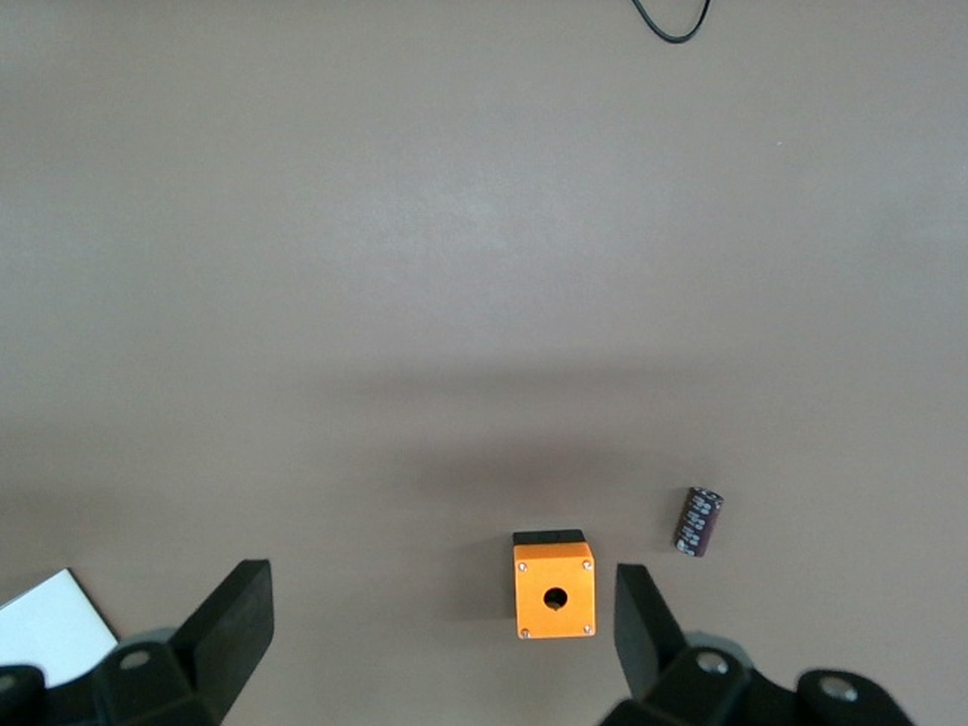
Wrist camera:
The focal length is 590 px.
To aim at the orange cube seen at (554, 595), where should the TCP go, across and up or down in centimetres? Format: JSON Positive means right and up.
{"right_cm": 7.6, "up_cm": -19.7}
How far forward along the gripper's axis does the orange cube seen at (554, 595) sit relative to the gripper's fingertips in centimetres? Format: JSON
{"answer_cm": 35.9}
